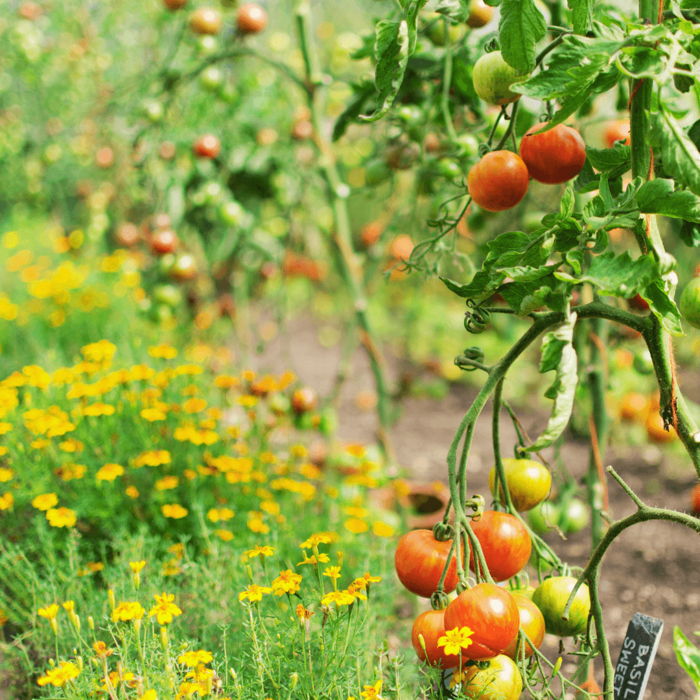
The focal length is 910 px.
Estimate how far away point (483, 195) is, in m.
0.73
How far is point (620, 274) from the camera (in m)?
0.62
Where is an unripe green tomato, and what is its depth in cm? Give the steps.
Position in the image: (524, 482)
Endpoints: (490, 470), (549, 491)
Apparent size = √((549 - 490)² + (491 - 470)²) = 63 px
Real size ≈ 5.1 cm
Depth = focal length · real size / apparent size = 910 · 5.1 / 63 = 73.7 cm
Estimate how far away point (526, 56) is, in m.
0.65
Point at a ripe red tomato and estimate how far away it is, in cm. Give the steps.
Position in the image: (484, 619)
Endpoints: (474, 586), (496, 655)
Apparent size = √((496 - 474)² + (655 - 586)²) = 72 px
Real size ≈ 5.2 cm
Depth = focal length · real size / apparent size = 910 · 5.2 / 72 = 65.7 cm
